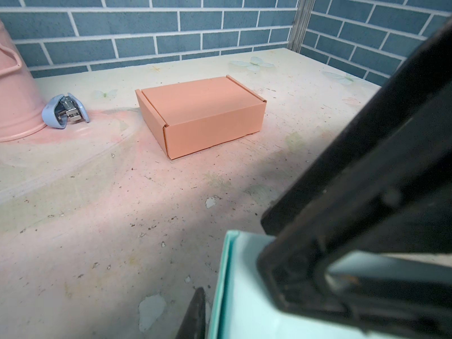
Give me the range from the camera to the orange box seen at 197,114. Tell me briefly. I'd estimate 230 mm.
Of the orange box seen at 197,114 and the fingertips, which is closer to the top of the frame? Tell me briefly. The orange box seen at 197,114 is nearer the top of the frame than the fingertips.
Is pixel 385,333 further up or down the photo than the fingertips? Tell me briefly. In the photo, pixel 385,333 appears further down.
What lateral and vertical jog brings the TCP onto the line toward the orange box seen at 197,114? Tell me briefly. Shift it 21 mm to the left and 55 mm up.
